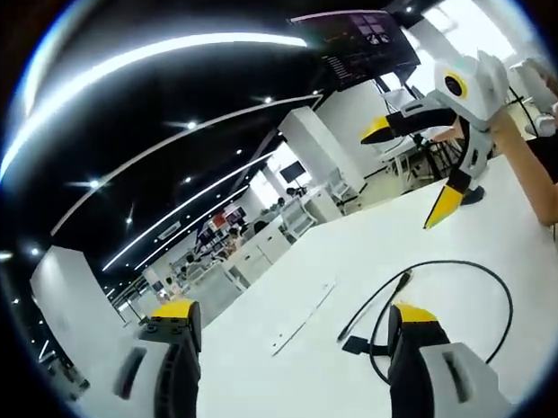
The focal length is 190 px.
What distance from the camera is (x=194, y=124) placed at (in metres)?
2.85

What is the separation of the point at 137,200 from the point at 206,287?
2.81 meters

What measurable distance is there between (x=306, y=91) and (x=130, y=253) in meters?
6.62

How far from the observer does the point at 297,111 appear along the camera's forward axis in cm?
433.8

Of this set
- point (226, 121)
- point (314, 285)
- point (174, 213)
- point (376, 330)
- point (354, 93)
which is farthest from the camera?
point (174, 213)

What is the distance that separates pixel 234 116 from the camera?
11.576 feet

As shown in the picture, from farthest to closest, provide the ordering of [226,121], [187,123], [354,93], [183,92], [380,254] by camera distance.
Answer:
[354,93], [226,121], [187,123], [183,92], [380,254]

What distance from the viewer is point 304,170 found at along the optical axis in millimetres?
4514

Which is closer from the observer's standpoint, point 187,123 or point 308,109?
point 187,123

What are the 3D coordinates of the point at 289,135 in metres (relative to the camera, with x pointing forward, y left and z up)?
(4.700, -0.263, 1.926)

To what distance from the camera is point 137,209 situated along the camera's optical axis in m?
3.59

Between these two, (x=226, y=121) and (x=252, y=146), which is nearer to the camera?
(x=226, y=121)

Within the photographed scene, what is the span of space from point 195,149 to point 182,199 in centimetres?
188.0

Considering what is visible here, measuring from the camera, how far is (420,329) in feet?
0.18

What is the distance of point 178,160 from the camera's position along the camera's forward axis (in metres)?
3.52

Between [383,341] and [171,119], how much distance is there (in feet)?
11.00

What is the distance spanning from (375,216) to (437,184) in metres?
0.30

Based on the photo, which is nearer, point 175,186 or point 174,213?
point 175,186

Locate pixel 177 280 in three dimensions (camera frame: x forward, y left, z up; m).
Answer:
(4.886, 3.120, -2.107)

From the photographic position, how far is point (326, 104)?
4.73 meters

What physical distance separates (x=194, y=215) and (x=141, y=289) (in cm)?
301.5

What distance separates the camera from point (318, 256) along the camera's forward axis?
2.530ft

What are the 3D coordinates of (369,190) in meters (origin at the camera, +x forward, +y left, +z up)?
(3.807, -1.977, 0.426)
